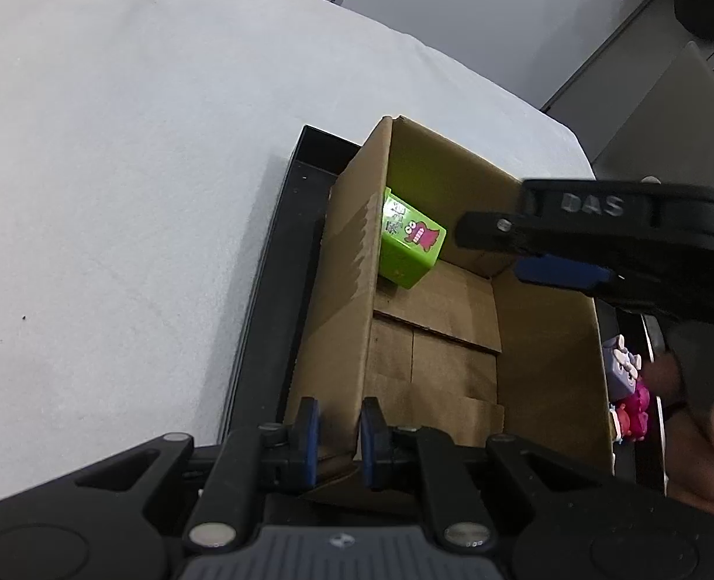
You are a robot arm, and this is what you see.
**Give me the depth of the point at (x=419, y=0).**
128.9 cm

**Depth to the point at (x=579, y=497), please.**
6.4 cm

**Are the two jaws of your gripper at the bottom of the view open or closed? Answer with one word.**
Open

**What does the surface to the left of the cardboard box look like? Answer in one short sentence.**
It is a plain, pale surface that looks white or light grey.

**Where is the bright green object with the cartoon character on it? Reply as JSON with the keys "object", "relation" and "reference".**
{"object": "green object with a cartoon character", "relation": "in", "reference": "cardboard box"}

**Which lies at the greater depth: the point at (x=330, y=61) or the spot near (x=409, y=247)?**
the point at (x=330, y=61)

